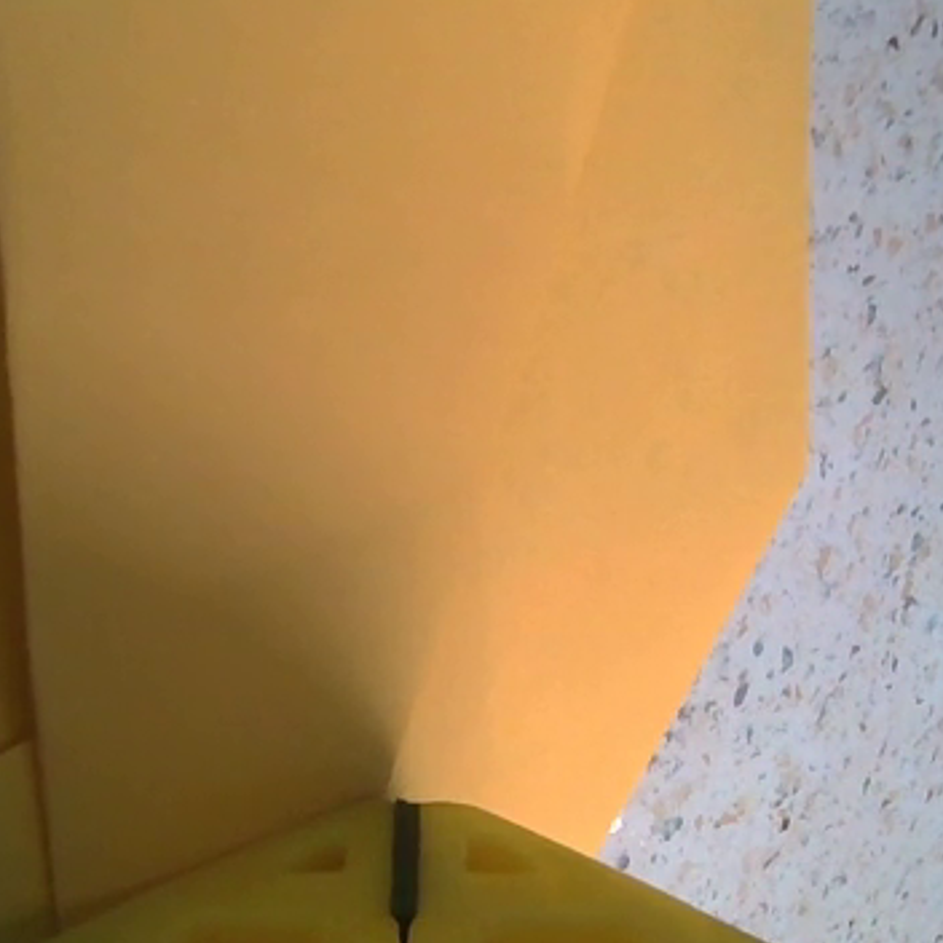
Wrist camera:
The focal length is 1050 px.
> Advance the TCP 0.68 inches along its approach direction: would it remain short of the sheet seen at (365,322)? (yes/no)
No.
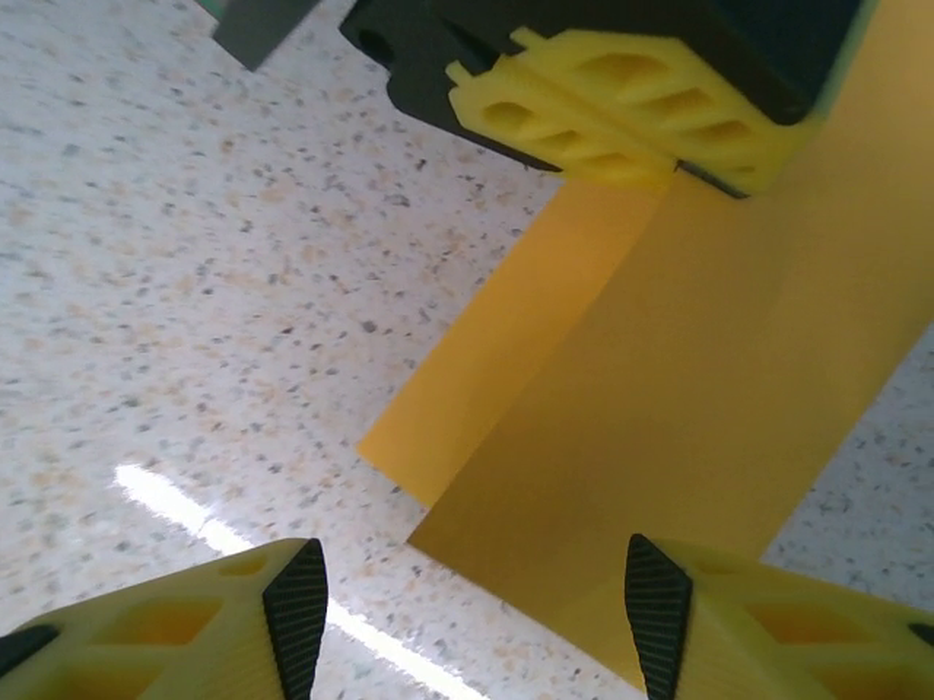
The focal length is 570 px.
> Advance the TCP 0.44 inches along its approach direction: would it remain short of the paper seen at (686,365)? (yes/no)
Yes.
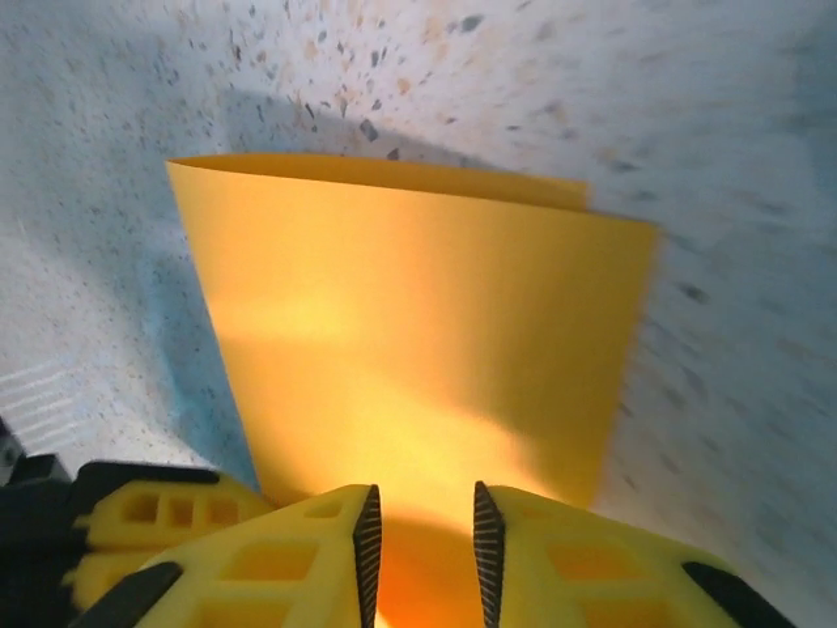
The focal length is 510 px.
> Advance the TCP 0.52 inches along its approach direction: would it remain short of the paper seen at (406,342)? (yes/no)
Yes.
